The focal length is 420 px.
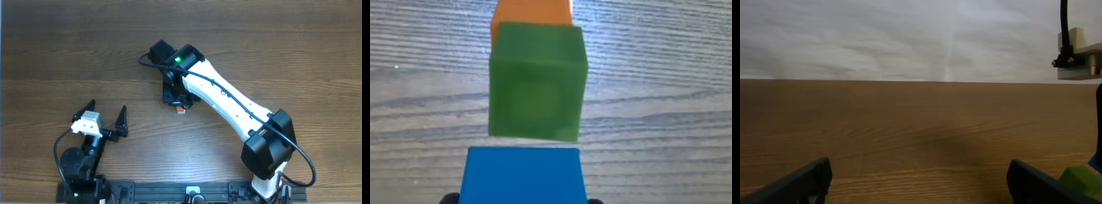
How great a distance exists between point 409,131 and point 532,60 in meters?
0.157

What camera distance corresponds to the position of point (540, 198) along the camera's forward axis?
3.28 inches

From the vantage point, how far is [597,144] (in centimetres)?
25.1

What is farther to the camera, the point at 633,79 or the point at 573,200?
the point at 633,79

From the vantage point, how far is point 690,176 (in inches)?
10.39

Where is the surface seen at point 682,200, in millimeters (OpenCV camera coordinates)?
(84, 63, 274)

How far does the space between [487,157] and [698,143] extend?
18.9cm

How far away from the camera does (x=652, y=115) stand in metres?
0.240

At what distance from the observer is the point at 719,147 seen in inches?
9.94

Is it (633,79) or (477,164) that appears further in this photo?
(633,79)

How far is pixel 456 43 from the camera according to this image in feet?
0.709

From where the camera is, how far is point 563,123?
4.74 inches

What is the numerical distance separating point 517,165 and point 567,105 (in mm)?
33

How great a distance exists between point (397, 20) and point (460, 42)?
3.4cm

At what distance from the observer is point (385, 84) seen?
8.96 inches

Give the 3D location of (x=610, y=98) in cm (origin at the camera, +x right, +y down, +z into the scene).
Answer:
(3.2, -0.2, 23.5)

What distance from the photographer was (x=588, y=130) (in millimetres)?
245

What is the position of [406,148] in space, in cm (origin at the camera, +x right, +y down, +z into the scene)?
(-8.9, 2.9, 25.1)

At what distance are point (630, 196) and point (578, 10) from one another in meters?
0.130

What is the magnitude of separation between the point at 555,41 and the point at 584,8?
0.304 feet
